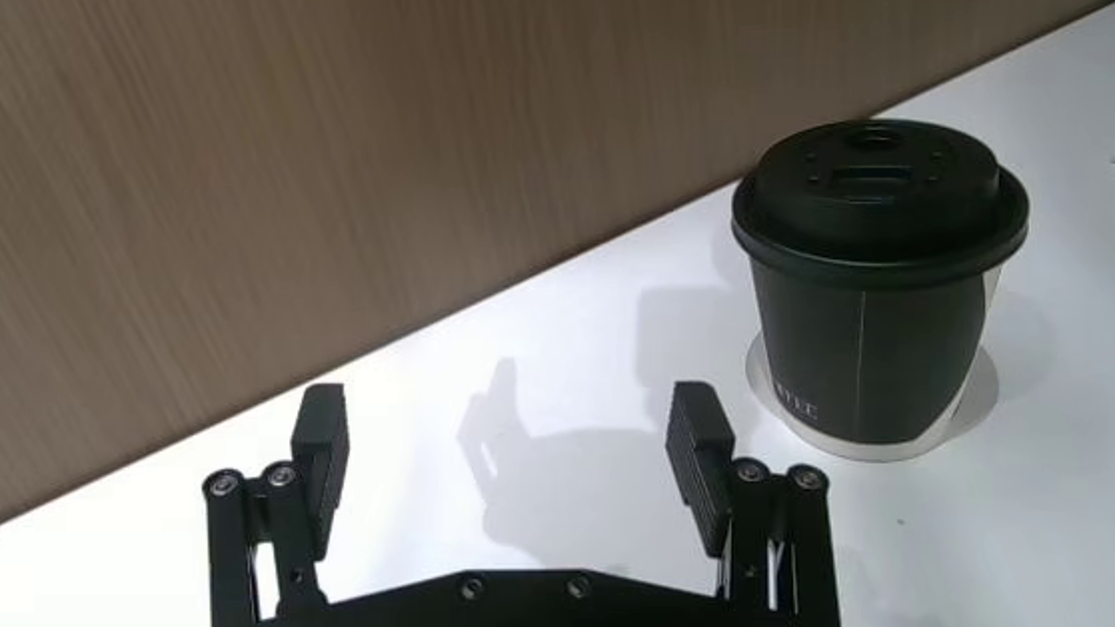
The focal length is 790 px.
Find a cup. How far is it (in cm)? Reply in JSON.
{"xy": [874, 286], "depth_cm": 23.1}
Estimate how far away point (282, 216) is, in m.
0.363
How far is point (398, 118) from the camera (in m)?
0.371
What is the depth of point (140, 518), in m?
0.337
